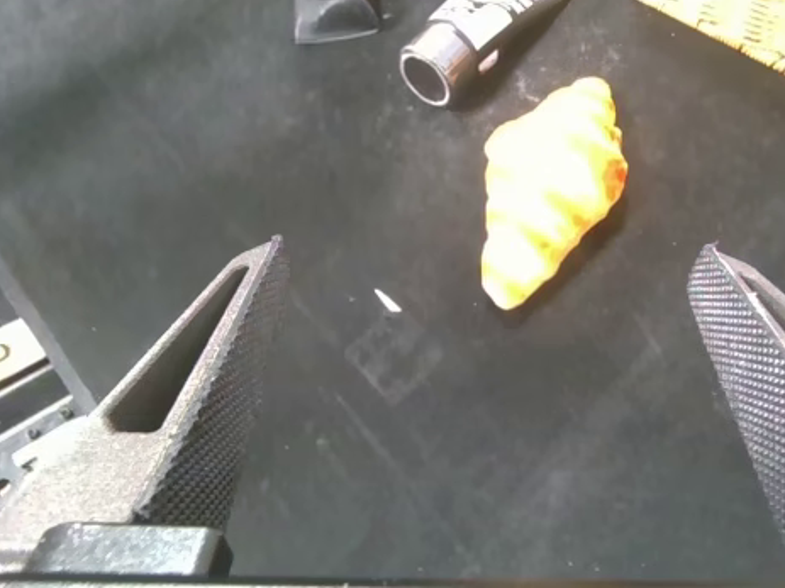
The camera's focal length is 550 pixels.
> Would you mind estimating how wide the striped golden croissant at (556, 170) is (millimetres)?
That'd be about 81 millimetres.
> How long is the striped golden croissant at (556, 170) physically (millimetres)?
It measures roughly 121 millimetres.
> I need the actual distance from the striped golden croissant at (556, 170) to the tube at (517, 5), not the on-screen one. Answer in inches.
About 5.7 inches, straight-line.
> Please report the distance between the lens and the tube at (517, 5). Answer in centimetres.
Estimated at 37.5 centimetres.
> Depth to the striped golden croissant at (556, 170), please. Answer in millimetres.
The camera is 306 millimetres from the striped golden croissant at (556, 170).
